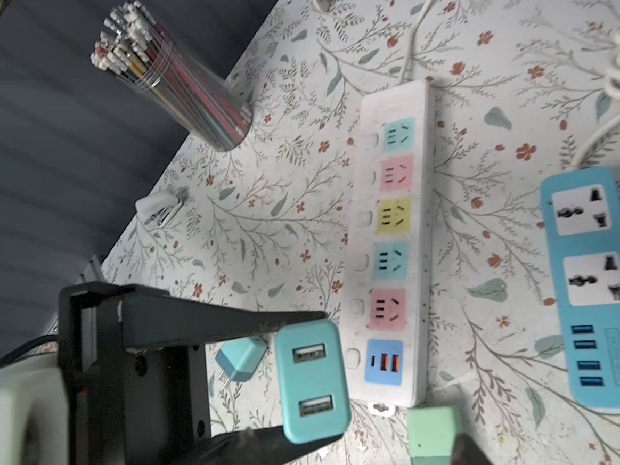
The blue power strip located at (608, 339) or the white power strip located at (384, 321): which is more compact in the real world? blue power strip
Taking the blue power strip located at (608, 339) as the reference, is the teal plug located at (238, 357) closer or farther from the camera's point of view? farther
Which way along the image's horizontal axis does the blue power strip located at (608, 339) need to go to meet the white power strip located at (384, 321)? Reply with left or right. left
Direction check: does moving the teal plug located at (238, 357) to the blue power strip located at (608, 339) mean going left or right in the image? right
